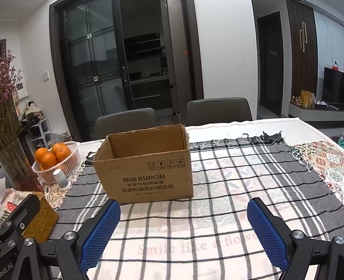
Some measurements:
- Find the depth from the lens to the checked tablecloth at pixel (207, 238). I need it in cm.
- The checked tablecloth at pixel (207, 238) appears at a camera distance of 30.4 cm.
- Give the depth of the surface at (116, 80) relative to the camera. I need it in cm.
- The range from the camera to the surface at (116, 80) is 161.5 cm.
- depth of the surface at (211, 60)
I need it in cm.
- Along the camera's viewing axis, the surface at (211, 60) is 143.8 cm out.
